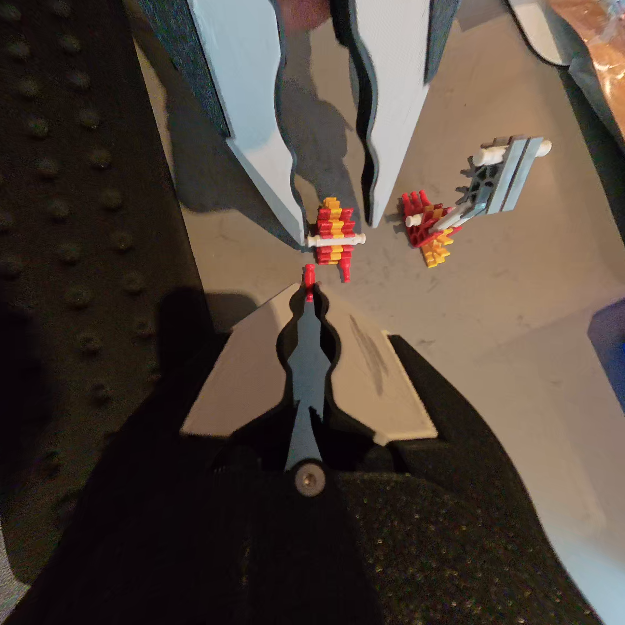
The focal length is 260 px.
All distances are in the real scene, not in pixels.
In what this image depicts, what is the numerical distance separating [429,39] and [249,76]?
62 mm

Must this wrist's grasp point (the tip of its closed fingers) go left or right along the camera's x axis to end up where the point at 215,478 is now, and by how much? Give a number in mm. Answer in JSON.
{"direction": "left", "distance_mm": 20}

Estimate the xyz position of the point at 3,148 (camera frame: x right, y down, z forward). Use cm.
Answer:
(-14.6, -7.8, 12.4)

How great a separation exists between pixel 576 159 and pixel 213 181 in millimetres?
274

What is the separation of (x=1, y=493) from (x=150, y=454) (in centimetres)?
11.0

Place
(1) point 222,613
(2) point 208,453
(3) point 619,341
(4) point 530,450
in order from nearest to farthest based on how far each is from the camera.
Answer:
1. (1) point 222,613
2. (2) point 208,453
3. (4) point 530,450
4. (3) point 619,341

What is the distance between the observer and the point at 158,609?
0.122 ft

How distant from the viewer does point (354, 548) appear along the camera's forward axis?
0.140 feet

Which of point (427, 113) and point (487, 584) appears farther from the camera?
point (427, 113)

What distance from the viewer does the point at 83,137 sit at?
0.425 ft

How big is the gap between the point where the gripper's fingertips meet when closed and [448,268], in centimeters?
9.4

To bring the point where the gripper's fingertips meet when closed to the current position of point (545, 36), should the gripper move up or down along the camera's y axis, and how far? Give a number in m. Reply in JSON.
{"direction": "up", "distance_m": 0.212}

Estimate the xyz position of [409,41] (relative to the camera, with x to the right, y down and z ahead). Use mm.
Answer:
(33, -91, 89)

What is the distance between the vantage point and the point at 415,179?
0.593 feet

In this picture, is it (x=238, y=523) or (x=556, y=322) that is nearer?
(x=238, y=523)

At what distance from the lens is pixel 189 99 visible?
163mm

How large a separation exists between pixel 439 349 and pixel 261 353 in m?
0.125

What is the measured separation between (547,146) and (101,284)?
204 mm

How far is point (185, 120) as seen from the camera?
0.529ft

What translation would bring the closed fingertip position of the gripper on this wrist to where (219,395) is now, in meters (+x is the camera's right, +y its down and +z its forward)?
(-0.026, 0.038, -0.080)

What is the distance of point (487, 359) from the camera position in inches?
6.64

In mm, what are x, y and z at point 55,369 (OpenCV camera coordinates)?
(-112, 25, 115)

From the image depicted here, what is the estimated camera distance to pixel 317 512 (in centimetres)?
4.7

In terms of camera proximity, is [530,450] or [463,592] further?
[530,450]

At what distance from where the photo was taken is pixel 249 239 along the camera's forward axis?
0.157 m

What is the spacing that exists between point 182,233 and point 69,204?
0.162ft

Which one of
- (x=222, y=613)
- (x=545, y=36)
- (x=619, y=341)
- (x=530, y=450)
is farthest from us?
(x=545, y=36)
